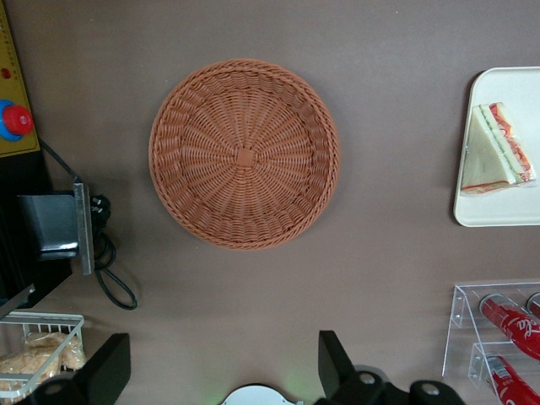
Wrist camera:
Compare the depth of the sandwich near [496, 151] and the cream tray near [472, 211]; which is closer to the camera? the sandwich
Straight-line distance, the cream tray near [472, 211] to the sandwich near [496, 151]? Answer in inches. They're about 5.4 in apart.
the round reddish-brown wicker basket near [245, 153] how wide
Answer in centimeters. Something like 28.8 cm.
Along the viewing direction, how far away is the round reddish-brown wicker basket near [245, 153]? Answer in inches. Roughly 21.3 in.
